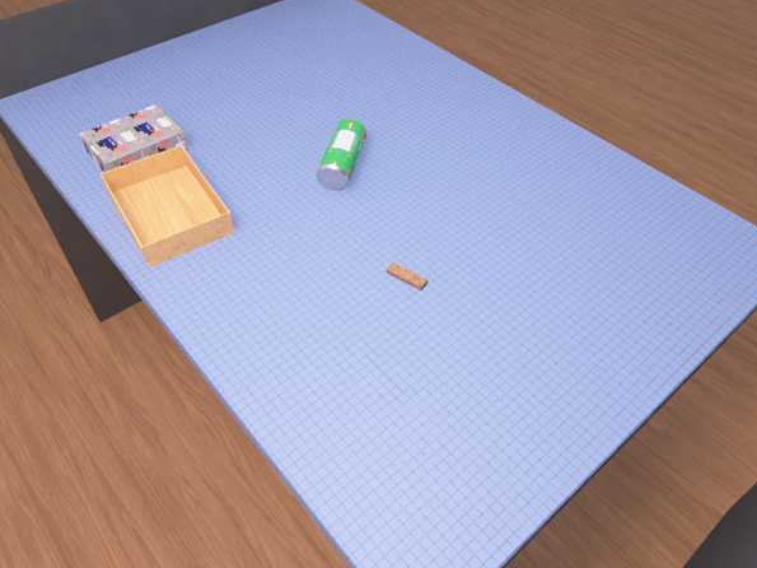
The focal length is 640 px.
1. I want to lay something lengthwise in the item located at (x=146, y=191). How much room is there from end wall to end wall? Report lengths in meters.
0.186 metres
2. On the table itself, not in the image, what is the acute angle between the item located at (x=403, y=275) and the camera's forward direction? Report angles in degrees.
55 degrees
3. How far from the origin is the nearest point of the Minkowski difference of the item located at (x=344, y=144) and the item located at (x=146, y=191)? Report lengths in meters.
0.155 metres
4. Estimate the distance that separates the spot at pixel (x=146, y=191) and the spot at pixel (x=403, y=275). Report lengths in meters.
0.446 metres
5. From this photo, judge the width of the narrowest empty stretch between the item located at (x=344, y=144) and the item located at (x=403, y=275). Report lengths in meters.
0.172 metres
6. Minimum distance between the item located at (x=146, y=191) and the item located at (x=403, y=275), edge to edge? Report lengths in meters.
0.242 metres
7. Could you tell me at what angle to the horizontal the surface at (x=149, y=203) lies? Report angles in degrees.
0 degrees
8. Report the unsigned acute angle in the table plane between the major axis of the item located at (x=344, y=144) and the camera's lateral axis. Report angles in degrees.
77 degrees
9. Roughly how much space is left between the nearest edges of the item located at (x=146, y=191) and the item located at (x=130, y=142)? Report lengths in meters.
0.024 metres
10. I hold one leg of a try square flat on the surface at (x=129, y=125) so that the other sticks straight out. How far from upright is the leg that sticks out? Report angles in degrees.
0 degrees
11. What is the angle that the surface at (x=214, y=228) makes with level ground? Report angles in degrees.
90 degrees
